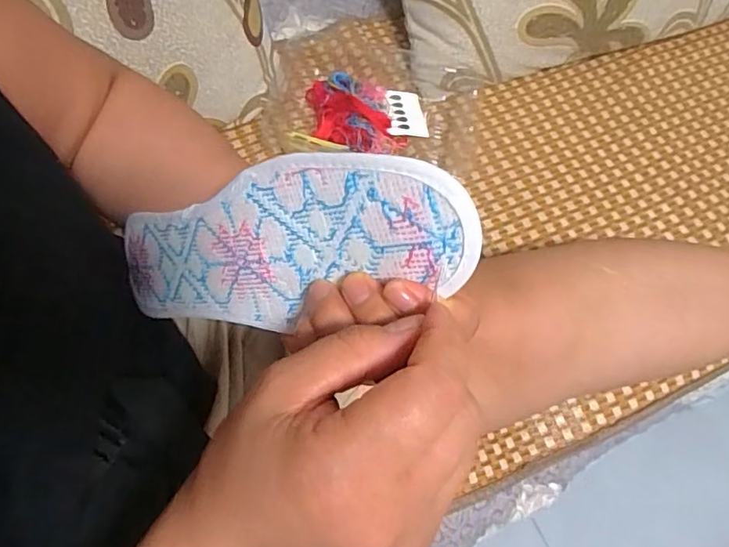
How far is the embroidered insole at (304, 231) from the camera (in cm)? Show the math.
Opposite edges: (129, 279), (474, 202)
Physical size ≈ 17.5 cm
Size in pixels = √((474 − 129)² + (279 − 202)²) = 353 px
Focal length ≈ 550 px
Depth = focal length × physical size / size in pixels = 550 × 17.5 / 353 = 27.3 cm
